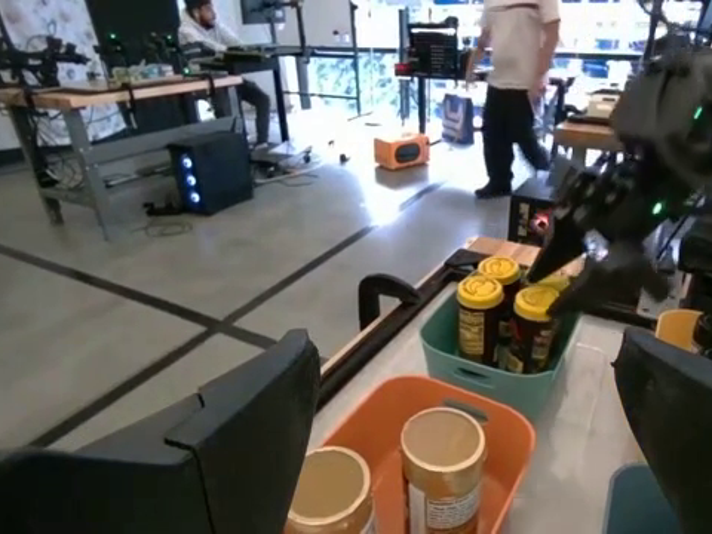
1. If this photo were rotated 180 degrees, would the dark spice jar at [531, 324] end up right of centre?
no
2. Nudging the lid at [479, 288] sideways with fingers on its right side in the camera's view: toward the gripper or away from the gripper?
toward the gripper
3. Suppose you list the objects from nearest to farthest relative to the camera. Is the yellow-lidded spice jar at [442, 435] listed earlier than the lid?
yes
